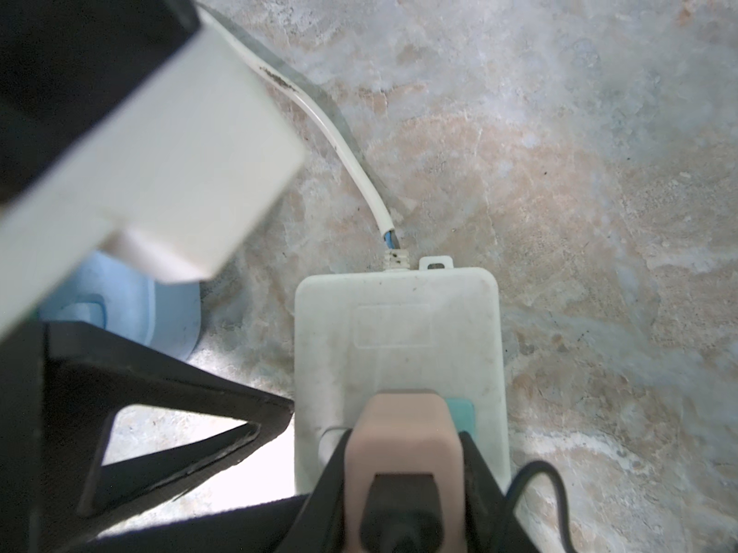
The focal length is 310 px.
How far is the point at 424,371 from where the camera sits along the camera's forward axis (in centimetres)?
11.0

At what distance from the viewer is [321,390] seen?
0.12 m

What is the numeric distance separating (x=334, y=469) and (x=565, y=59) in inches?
7.51

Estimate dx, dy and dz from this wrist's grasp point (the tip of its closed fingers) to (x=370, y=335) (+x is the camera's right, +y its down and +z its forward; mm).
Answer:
(-9, -30, 19)

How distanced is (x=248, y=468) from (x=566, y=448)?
13.9 centimetres

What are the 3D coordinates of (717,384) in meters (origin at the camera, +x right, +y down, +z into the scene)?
(0.148, 0.043, 0.118)

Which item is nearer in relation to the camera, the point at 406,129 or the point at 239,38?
the point at 406,129

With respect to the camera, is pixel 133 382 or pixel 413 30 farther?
pixel 413 30

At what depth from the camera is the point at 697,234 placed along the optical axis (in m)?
0.12

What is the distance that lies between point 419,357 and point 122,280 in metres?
0.12

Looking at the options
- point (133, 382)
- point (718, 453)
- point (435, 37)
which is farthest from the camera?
point (435, 37)

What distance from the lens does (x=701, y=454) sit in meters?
0.12

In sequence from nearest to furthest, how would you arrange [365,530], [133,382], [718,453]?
[365,530] < [133,382] < [718,453]

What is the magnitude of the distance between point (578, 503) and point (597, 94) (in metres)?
0.17

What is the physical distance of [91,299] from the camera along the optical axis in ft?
0.44

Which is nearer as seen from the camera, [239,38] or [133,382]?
[133,382]

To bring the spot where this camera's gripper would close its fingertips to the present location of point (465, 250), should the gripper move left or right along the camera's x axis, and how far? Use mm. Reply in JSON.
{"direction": "right", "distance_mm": 36}

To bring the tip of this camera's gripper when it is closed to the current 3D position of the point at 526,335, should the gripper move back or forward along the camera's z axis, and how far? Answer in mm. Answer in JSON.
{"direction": "forward", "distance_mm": 39}

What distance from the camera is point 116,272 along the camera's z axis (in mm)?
134

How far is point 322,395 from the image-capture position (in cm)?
11.5

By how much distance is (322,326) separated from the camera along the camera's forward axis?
0.386 feet

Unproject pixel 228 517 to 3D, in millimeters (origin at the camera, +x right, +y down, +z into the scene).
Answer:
(-30, 48, 70)

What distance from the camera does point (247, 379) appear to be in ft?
0.49

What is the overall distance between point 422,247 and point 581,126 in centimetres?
9.3

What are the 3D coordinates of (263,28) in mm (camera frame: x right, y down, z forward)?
(-56, -126, 174)

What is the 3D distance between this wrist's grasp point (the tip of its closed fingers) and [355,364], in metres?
0.03
